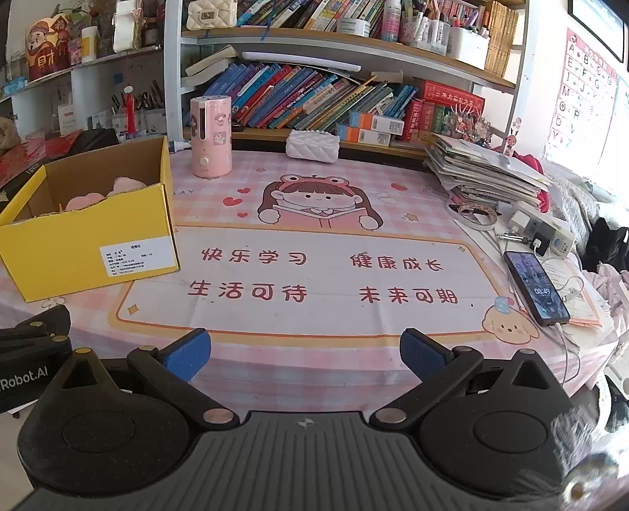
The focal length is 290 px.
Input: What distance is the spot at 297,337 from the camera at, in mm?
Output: 285 mm
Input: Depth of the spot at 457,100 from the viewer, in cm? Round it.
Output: 69 cm
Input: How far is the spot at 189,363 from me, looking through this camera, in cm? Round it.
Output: 10 cm
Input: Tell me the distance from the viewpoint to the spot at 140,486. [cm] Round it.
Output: 3 cm
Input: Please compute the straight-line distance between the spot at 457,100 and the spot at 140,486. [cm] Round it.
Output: 97 cm
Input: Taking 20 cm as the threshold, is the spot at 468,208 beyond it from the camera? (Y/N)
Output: Y
